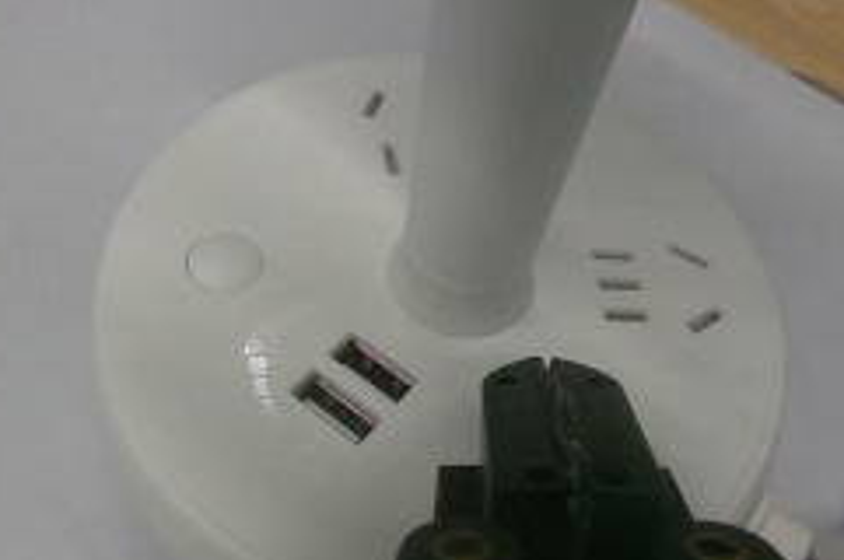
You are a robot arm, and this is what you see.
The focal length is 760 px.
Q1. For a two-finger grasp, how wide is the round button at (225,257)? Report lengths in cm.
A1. About 1.2 centimetres.

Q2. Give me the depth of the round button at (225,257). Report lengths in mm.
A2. About 123 millimetres.

